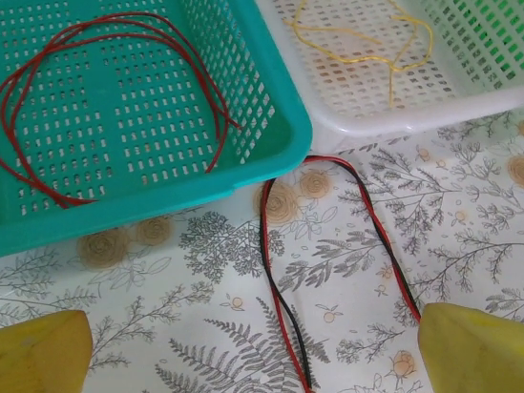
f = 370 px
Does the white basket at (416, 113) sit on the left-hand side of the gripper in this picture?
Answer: no
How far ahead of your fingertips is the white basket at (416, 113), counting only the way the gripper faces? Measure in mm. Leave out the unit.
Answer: 177
